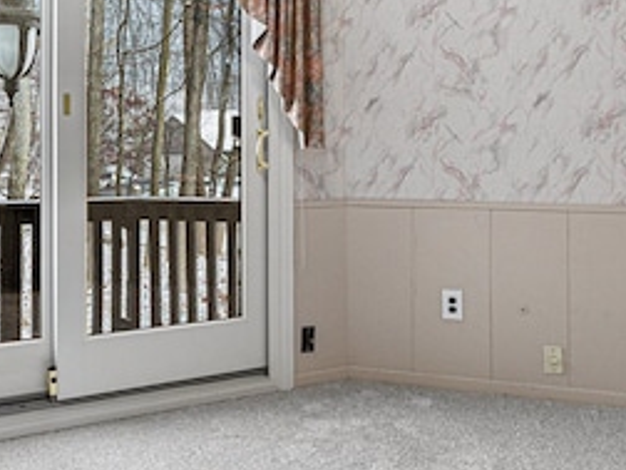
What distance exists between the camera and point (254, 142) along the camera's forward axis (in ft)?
12.7

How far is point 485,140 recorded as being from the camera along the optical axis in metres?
3.88

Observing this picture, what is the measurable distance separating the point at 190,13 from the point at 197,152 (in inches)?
21.3

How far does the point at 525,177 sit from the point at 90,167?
1671 millimetres

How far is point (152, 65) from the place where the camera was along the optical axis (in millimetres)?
3577

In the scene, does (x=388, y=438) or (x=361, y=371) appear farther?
(x=361, y=371)

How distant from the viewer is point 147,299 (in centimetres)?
366

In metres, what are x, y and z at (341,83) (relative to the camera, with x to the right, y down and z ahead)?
(0.11, -0.62, 3.97)

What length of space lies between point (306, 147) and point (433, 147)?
0.51m

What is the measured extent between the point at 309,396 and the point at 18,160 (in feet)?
4.72

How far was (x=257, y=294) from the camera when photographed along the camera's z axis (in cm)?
392

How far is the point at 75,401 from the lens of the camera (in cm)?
346

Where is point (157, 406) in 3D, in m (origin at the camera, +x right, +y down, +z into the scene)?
(-0.57, 0.62, 3.56)

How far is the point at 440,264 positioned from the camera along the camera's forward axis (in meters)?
3.98

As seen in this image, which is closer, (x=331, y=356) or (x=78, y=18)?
(x=78, y=18)

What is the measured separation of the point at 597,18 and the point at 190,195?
167 cm

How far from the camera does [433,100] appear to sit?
12.8 feet

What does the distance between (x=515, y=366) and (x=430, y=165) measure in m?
0.84

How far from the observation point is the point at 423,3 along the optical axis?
3.87 meters

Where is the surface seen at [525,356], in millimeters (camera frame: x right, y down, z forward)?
(806, 459, 3923)
